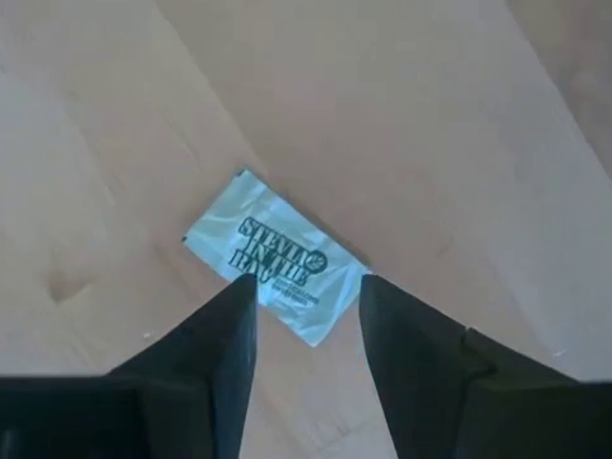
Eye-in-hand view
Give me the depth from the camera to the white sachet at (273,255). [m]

0.143

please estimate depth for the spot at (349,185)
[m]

0.141

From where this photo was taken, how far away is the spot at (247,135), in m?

0.139

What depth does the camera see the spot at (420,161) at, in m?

0.140

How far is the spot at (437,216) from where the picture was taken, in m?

0.142

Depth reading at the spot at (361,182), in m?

0.141

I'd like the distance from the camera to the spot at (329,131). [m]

0.138

